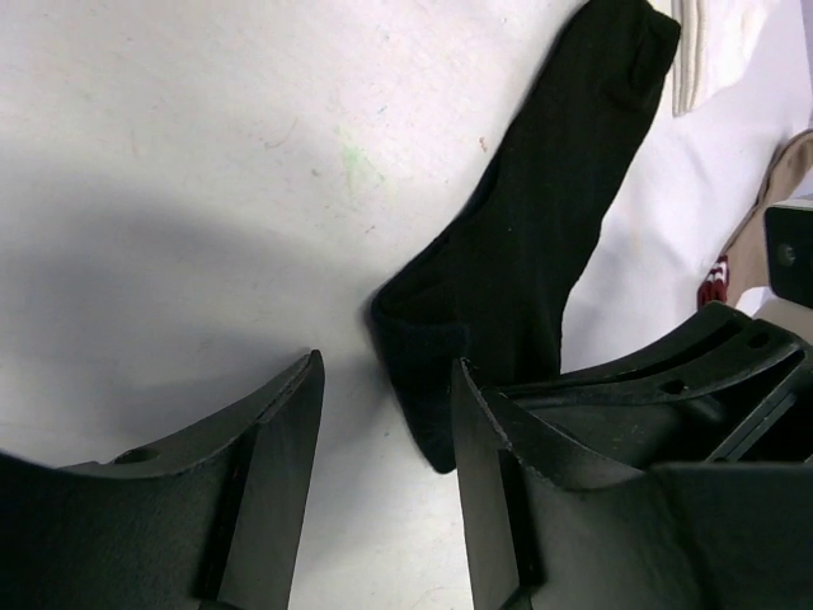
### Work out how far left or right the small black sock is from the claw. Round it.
Right by 0.04 m

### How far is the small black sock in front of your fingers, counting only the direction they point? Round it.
0.05 m

